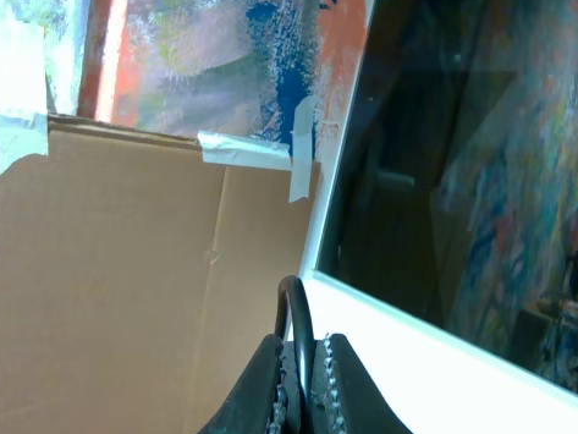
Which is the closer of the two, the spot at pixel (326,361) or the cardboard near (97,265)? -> The spot at pixel (326,361).
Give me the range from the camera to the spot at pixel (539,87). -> About 573 millimetres.
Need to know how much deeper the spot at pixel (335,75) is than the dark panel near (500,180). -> About 117 millimetres.
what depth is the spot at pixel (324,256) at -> About 840 millimetres.
